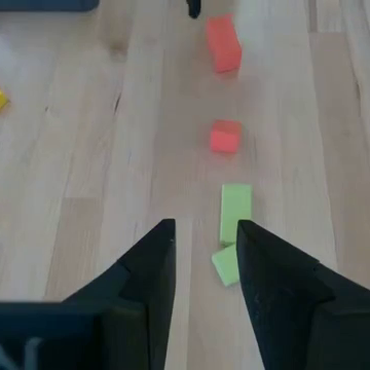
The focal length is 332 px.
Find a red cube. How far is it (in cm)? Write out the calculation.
Position in the image: (226, 135)
Opposite edges: (211, 135), (241, 138)
Apparent span = √((241 - 211)² + (138 - 135)²) = 30 px
Real span ≈ 3.2 cm
Distance = focal length · real span / apparent span = 332 · 3.2 / 30 = 35.4 cm
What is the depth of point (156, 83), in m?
0.419
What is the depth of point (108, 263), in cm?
33.2
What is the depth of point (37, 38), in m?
0.463
